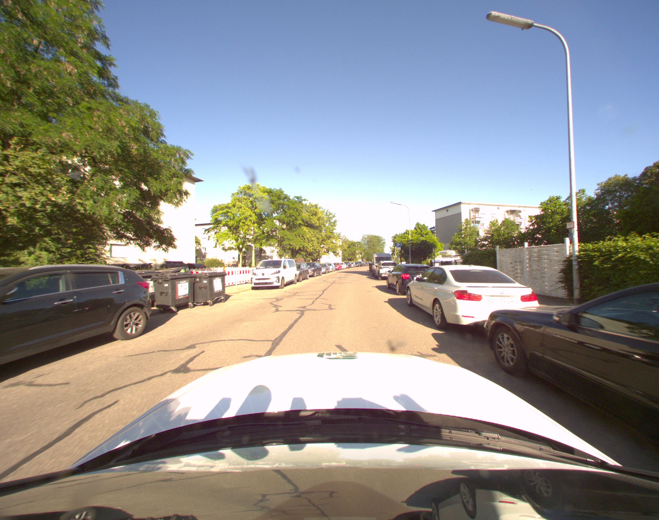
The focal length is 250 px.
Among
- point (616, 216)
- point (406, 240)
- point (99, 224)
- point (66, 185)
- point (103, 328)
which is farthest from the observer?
point (406, 240)

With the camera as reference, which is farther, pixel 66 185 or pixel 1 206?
pixel 66 185

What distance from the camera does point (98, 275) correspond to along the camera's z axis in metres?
4.87

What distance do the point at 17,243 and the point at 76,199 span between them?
2652 millimetres

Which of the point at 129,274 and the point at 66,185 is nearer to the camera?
the point at 129,274

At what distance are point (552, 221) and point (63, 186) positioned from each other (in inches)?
1816

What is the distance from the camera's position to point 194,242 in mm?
33718

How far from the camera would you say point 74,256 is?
8.39 meters

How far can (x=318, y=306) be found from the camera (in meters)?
8.48

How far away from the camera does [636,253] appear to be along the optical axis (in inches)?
231

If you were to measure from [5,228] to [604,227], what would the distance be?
165ft

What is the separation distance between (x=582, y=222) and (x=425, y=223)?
18.8 metres

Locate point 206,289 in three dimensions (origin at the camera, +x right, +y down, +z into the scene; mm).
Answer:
(-4874, 1179, 9382)

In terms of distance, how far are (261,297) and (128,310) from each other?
623 centimetres

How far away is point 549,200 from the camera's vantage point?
3699 centimetres

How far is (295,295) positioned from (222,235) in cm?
3618

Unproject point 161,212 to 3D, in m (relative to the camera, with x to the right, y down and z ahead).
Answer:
(-7.01, -1.83, 10.02)

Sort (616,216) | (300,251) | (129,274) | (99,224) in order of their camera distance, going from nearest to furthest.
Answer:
(129,274) < (99,224) < (616,216) < (300,251)

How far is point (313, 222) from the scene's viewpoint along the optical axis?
178ft

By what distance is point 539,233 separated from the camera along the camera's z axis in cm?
3778

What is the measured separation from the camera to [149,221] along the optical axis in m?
11.4

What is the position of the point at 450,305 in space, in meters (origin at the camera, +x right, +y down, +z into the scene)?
(2.42, 0.96, 5.15)
